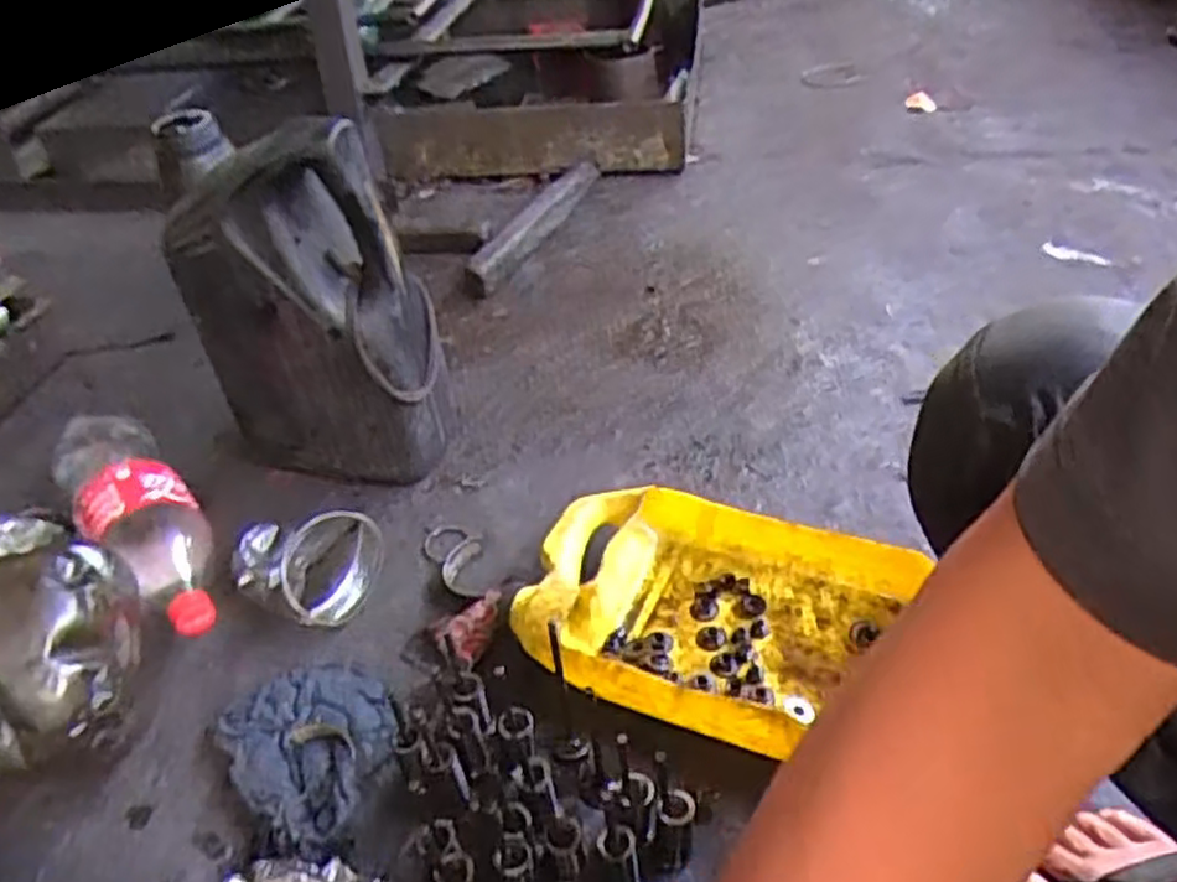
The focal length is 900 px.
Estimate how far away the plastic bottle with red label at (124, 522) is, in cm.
80.0
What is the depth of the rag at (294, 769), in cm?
66.2
